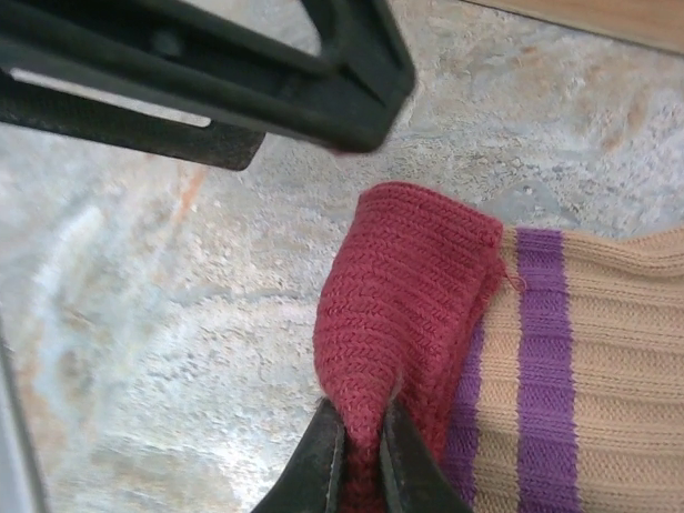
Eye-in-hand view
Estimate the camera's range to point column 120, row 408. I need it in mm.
I'd estimate 145mm.
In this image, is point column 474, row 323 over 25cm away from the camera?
No
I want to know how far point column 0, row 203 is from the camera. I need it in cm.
The camera is 23.9cm from point column 0, row 203.
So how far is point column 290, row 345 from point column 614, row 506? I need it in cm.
About 9.0cm.
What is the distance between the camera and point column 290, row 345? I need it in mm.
Approximately 135mm.
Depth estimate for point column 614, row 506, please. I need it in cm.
8.2cm from the camera.
